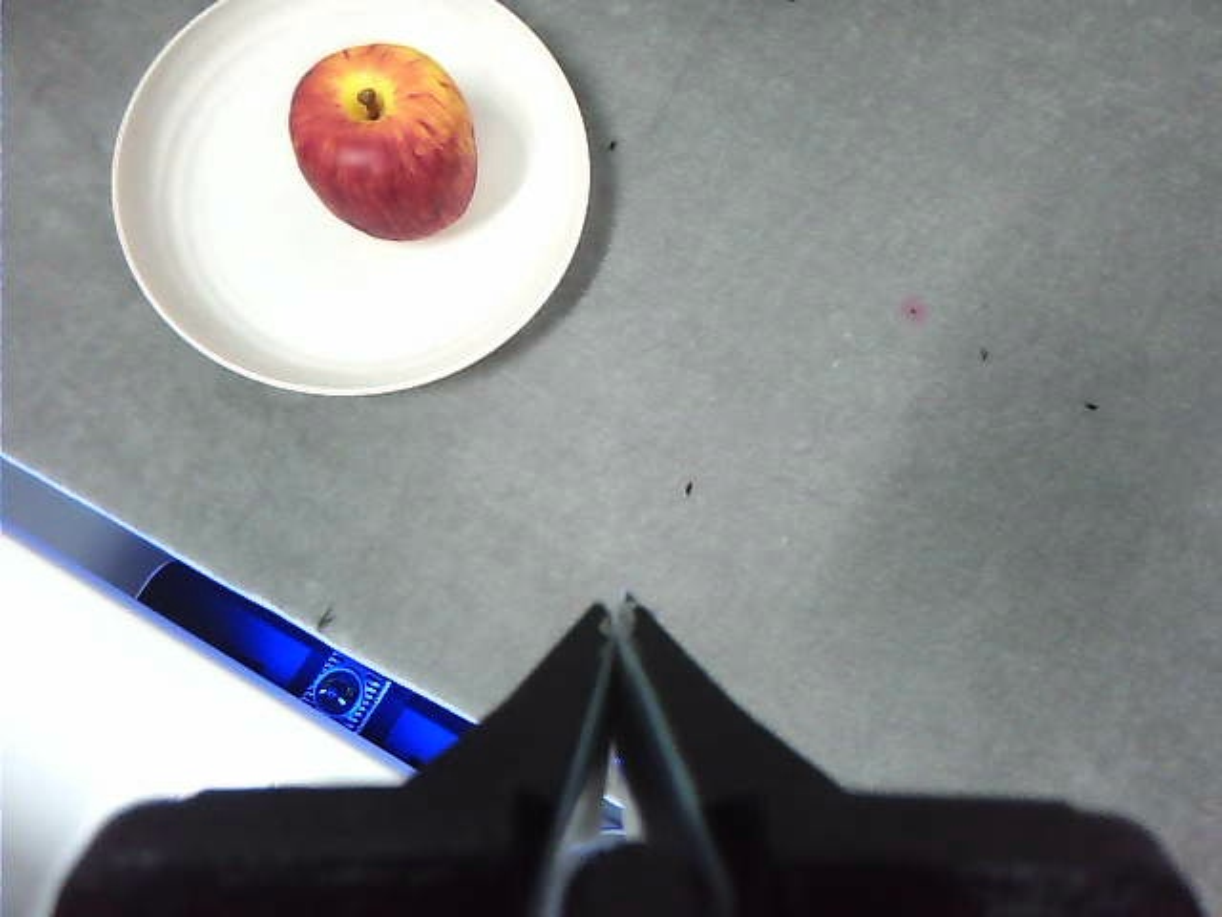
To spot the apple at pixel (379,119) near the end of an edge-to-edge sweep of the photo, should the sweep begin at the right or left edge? Right
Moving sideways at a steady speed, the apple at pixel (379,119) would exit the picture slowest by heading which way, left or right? Right
